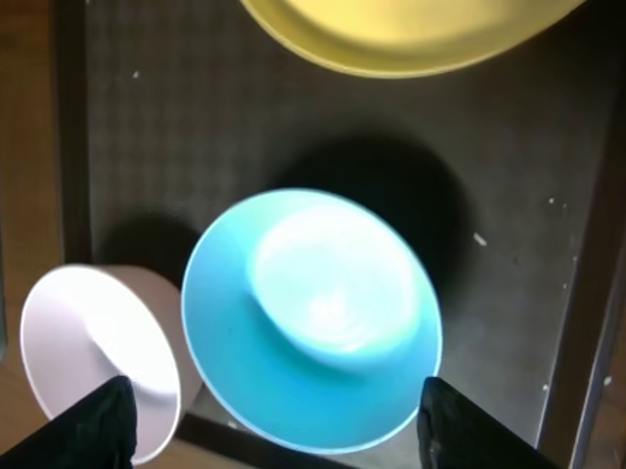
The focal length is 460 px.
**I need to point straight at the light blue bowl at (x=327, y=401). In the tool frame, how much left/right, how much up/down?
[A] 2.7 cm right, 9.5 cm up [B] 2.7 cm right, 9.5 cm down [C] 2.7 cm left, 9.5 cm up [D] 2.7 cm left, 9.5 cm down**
B

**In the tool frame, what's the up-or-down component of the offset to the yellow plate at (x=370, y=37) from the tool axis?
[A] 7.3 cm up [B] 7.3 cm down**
A

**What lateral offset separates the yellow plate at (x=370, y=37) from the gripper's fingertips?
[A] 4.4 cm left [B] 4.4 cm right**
B

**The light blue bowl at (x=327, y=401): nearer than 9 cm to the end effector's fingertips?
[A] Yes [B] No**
B

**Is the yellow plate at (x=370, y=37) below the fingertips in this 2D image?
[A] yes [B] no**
B

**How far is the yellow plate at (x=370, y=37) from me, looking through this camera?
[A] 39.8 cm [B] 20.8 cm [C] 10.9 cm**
B

